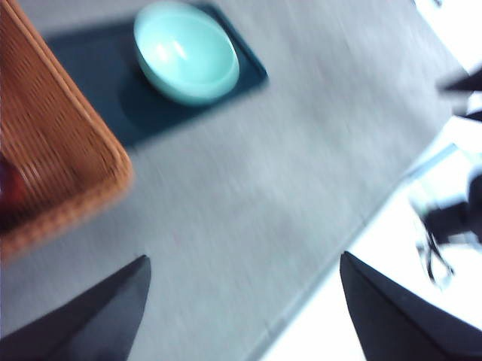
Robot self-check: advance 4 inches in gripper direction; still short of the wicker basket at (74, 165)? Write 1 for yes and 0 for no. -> 1
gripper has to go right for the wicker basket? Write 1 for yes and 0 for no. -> 0
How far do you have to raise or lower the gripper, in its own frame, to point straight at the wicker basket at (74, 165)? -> down 1.3 inches
